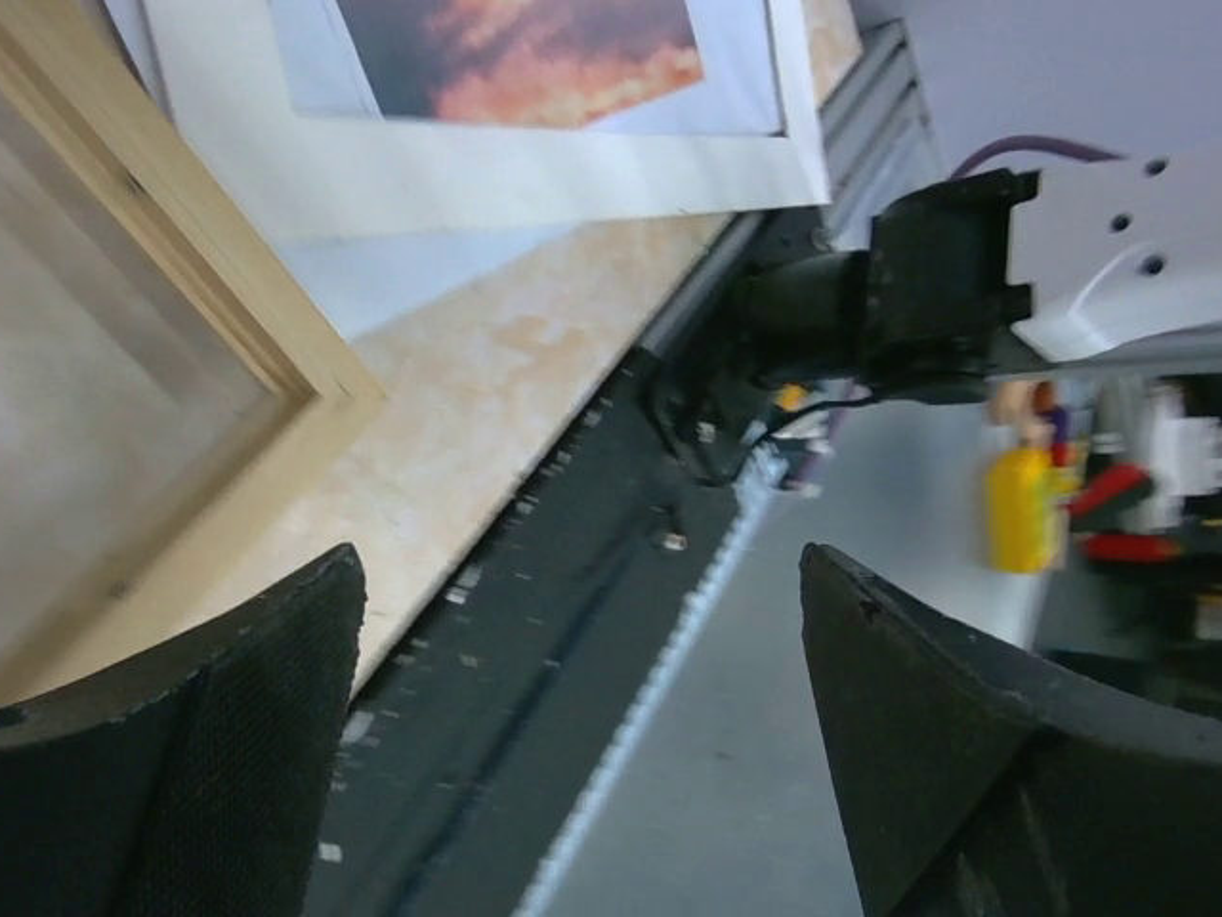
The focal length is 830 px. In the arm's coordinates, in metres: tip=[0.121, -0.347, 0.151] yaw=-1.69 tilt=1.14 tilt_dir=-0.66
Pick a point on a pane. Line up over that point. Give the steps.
Pane: pixel (10, 400)
Where the gripper would land: (227, 530)
Error right in the picture ≈ -0.054 m
Error up in the picture ≈ 0.034 m
Picture right, in the arm's axes = (cos(yaw), sin(yaw)) = (cos(-1.69), sin(-1.69)) = (-0.119, -0.993)
Picture up, in the arm's axes = (-sin(yaw), cos(yaw)) = (0.993, -0.119)
Move = error right * picture right + error up * picture up = -0.054 * (-0.119, -0.993) + 0.034 * (0.993, -0.119) = (0.040, 0.050) m
New position = tip + move = (0.121, -0.347) + (0.040, 0.050) = (0.161, -0.297) m
Distance to move = sqrt(0.040^2 + 0.050^2) = 0.064 m
Lined up to begin with (within 0.02 m)? 0.064 >= 0.02, so no
